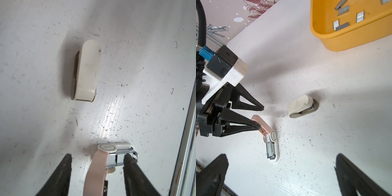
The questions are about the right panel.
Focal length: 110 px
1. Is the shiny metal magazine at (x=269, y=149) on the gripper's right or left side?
left
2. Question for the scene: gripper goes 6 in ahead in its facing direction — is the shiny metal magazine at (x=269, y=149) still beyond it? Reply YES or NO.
NO
